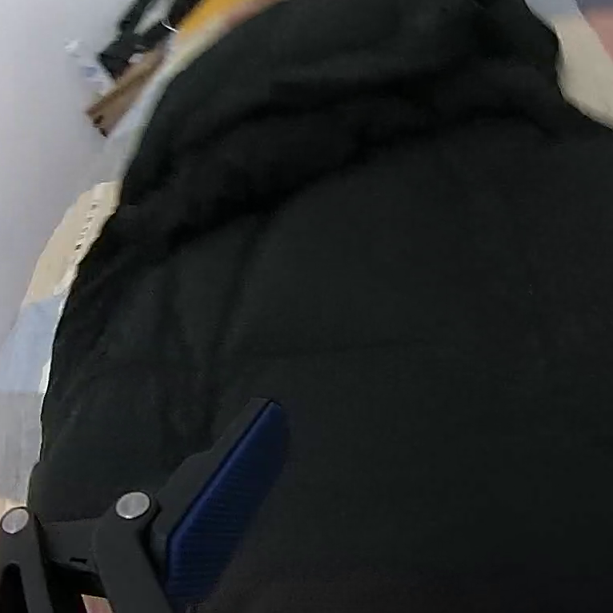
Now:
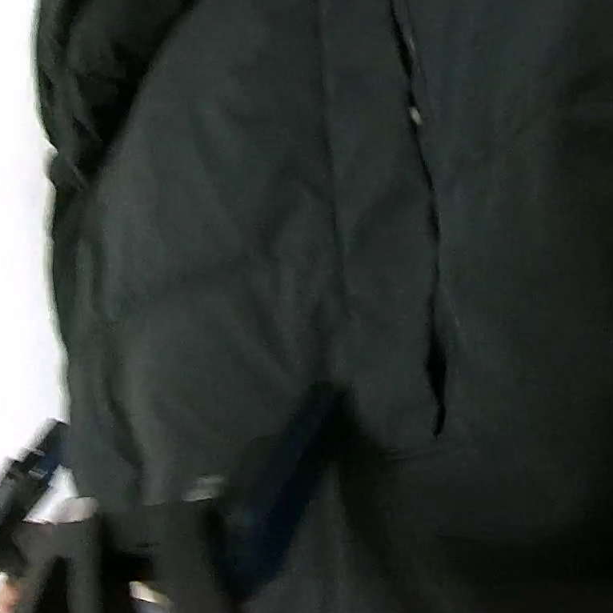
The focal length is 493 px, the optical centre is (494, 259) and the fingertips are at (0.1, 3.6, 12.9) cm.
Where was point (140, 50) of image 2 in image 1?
[291, 178]
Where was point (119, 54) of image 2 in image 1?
[273, 171]
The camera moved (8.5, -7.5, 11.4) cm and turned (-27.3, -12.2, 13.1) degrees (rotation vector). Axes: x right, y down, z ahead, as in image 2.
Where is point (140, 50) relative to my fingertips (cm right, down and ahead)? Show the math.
Same point in image 1: (291, 178)
Lens distortion: too large to triangulate
Depth: about 20.4 cm
Right of the camera: about -19.8 cm
Down from the camera: about -11.7 cm
Offset = (right, down, depth) - fingertips = (-19.8, -11.7, 20.4) - (0.1, 3.6, 12.9) = (-19.9, -15.3, 7.5) cm
Between the fingers? no
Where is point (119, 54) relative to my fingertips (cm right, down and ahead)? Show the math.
Same point in image 1: (273, 171)
Lens distortion: too large to triangulate
Depth: about 19.8 cm
Right of the camera: about -21.0 cm
Down from the camera: about -11.5 cm
Offset = (right, down, depth) - fingertips = (-21.0, -11.5, 19.8) - (0.1, 3.6, 12.9) = (-21.1, -15.1, 6.9) cm
Between the fingers? no
